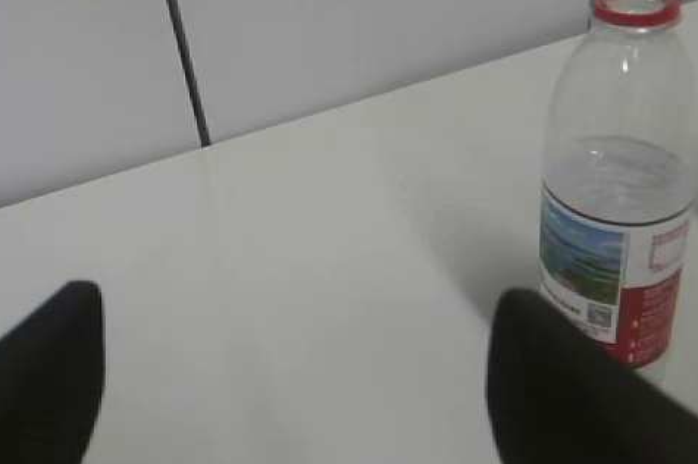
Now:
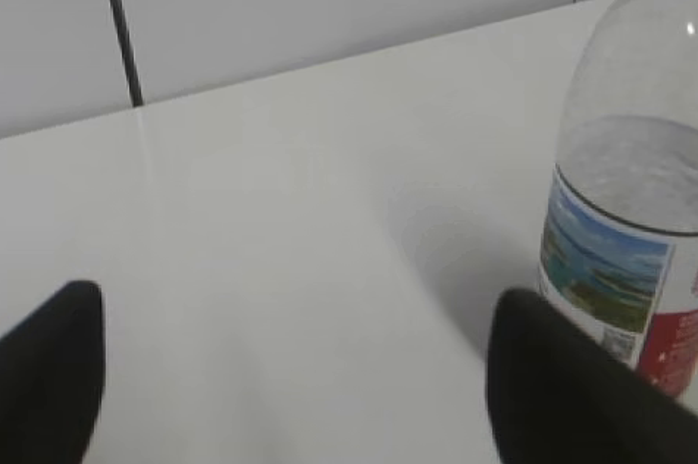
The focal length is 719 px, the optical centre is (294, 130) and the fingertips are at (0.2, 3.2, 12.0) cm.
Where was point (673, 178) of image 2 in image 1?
[625, 182]
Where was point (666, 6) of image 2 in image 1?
[606, 58]
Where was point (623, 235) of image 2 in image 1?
[592, 228]
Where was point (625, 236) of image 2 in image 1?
[593, 229]
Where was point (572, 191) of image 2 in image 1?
[553, 198]
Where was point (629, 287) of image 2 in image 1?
[601, 268]
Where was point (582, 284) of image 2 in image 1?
[568, 269]
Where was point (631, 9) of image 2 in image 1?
[585, 59]
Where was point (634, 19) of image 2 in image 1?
[588, 66]
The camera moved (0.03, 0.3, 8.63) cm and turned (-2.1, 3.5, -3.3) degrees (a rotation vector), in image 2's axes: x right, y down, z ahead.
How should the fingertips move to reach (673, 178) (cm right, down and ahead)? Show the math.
Match in image 1: (625, 182)
Lens distortion: small
Corrected for the turn = (625, 182) rotated by (2.1, -3.5, 3.3) degrees = (570, 172)
Shift in x = 570 - 673 = -103 px
Pixels from centre = 570 - 294 = 276 px
Depth = (focal length × move right - pixels from centre × move ahead) / shift = (719 × 0.03 - 276 × 8.63) / (-103) = (21.57 - 2381.88) / (-103) = -2360.31 / (-103) = 22.9 cm
Right of the camera ≈ 11.9 cm
Down from the camera ≈ 1.5 cm
Offset = (right, down, depth) - fingertips = (11.9, 1.5, 22.9) - (0.2, 3.2, 12.0) = (11.7, -1.7, 10.9) cm
Between the fingers? no
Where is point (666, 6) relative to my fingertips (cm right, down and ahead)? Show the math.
Match in image 1: (606, 58)
Lens distortion: small
Corrected for the turn = (606, 58) rotated by (2.1, -3.5, 3.3) degrees = (560, 50)
Shift in x = 560 - 666 = -106 px
Pixels from centre = 560 - 294 = 266 px
Depth = (focal length × move right - pixels from centre × move ahead) / shift = (719 × 0.03 - 266 × 8.63) / (-106) = (21.57 - 2295.58) / (-106) = -2274.01 / (-106) = 21.5 cm
Right of the camera = (x - centre x) × depth / focal length = (666 - 294) × 21.5 / 719 = 11.1 cm
Down from the camera = (y - centre y) × depth / focal length = (6 - 130) × 21.5 / 719 = -3.7 cm
Offset = (right, down, depth) - fingertips = (11.1, -3.7, 21.5) - (0.2, 3.2, 12.0) = (10.9, -6.9, 9.5) cm
Between the fingers? no
